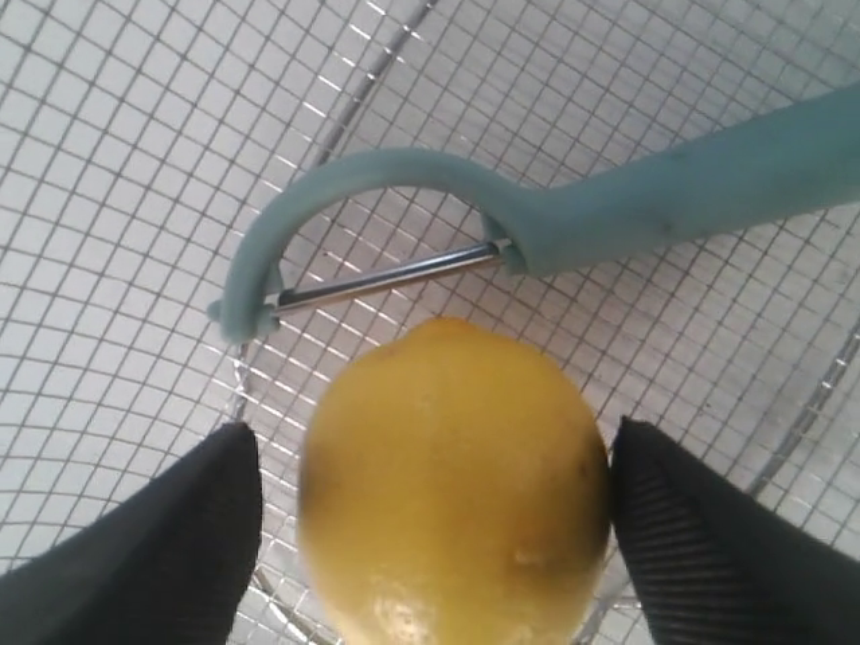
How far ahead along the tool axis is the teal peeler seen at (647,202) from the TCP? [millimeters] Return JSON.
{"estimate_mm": 28}

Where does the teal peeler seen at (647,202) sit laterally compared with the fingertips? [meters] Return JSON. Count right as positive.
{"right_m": 0.041}

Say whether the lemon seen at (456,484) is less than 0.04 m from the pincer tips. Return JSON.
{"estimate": true}

